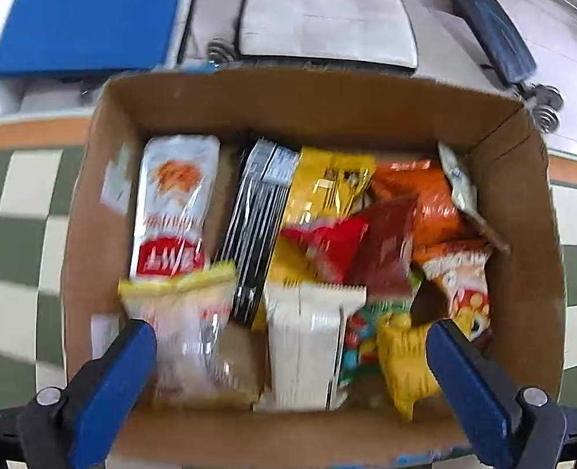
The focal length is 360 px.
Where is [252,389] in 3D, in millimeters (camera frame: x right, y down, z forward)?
(-28, 121, 260)

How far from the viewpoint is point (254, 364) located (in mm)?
265

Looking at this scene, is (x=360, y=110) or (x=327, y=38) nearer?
(x=360, y=110)

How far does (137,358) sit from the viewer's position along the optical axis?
98 millimetres

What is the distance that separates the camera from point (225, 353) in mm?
265

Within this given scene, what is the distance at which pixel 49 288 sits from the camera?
0.898ft

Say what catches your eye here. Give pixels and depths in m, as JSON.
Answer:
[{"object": "weight bench", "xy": [471, 8], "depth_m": 1.080}, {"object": "blue cushion", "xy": [91, 20], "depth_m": 0.574}, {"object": "cream pack", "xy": [303, 348], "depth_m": 0.226}, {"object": "open cardboard box", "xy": [303, 95], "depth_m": 0.234}]

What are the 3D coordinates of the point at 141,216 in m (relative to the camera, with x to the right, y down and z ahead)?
(-0.117, -0.014, 0.267)

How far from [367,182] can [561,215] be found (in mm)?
256

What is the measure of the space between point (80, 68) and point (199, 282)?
0.611 m

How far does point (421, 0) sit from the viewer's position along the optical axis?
1.279 metres

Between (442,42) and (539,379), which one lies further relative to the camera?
(442,42)

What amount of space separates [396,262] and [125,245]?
200mm

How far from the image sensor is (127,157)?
0.820ft

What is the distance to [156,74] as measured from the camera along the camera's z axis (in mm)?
203

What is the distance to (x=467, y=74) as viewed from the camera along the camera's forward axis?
117.9cm

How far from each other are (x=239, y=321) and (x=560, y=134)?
161.5 centimetres

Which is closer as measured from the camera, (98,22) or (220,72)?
(220,72)
